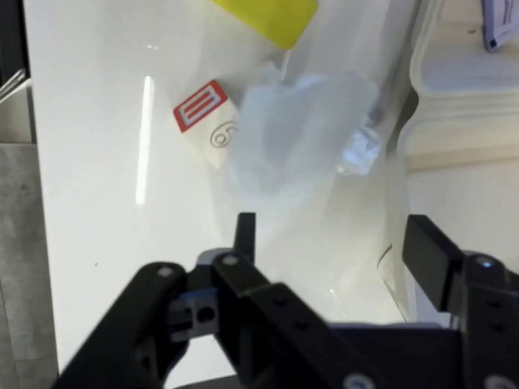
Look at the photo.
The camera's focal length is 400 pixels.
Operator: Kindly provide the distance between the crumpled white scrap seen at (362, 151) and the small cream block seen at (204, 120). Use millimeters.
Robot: 119 millimeters
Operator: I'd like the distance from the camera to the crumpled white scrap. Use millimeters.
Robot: 278 millimeters
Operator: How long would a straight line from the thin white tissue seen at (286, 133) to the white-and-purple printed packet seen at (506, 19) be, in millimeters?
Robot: 160 millimeters
